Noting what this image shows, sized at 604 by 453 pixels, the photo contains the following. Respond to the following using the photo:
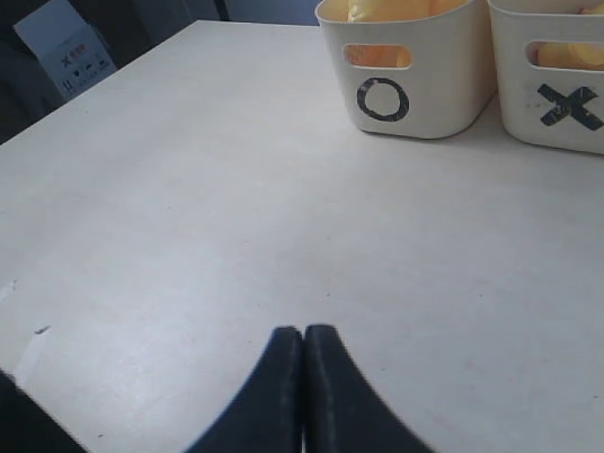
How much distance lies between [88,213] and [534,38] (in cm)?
53.4

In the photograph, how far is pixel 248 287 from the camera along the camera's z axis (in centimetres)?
51.7

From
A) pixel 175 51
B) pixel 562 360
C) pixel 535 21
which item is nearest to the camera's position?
pixel 562 360

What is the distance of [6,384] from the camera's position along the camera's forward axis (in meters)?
0.51

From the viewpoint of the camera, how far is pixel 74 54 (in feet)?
5.49

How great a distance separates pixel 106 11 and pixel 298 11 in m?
0.73

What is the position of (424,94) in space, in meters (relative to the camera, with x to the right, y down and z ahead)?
(0.126, -0.136, 0.570)

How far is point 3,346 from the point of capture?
1.810 feet

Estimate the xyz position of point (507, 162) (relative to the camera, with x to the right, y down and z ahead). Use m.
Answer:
(0.203, -0.063, 0.549)

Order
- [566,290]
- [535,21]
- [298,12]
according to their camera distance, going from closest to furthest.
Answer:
[566,290] < [535,21] < [298,12]

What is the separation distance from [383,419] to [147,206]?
625 millimetres

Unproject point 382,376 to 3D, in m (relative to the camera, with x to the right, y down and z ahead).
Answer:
(0.059, 0.110, 0.410)

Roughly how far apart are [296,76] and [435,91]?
1.020ft

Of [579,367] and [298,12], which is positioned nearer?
[579,367]

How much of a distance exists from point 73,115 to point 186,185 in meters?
0.39

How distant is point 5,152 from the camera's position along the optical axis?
907 mm

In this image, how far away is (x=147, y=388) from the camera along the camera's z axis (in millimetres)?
464

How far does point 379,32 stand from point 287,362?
498mm

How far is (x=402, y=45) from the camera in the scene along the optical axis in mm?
538

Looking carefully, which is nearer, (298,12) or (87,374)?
(87,374)

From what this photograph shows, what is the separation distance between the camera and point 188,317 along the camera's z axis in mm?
512

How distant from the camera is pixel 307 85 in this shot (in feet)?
2.61
